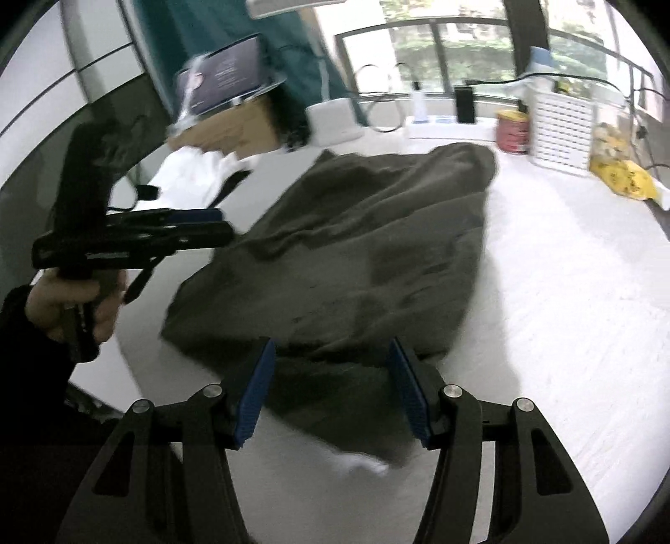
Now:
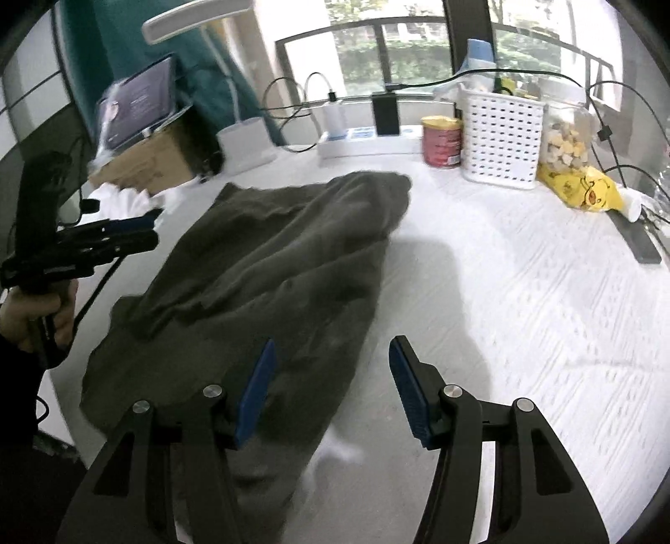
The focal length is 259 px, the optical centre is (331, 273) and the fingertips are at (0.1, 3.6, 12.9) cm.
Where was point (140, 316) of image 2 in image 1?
[262, 239]
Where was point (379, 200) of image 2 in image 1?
[480, 164]
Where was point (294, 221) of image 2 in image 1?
[407, 175]
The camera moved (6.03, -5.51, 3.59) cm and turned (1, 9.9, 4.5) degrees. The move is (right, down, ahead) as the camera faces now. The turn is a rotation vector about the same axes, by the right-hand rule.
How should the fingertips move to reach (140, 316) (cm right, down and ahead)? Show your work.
Match in image 1: (262, 239)
Lens distortion: too large to triangulate
Estimated depth: about 17.8 cm
Right of the camera: about -16.6 cm
Down from the camera: about 3.8 cm
From the fingertips = (right, down, depth) - fingertips = (-16.6, 3.8, 17.8) - (0.1, 3.6, 12.9) = (-16.7, 0.2, 4.9) cm
Between the fingers? no
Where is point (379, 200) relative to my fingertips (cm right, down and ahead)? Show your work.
Match in image 1: (480, 164)
Lens distortion: too large to triangulate
Estimated depth: about 18.8 cm
Right of the camera: about 3.6 cm
Down from the camera: about -5.5 cm
From the fingertips = (right, down, depth) - fingertips = (3.6, -5.5, 18.8) - (0.1, 3.6, 12.9) = (3.5, -9.1, 5.9) cm
Between the fingers? no
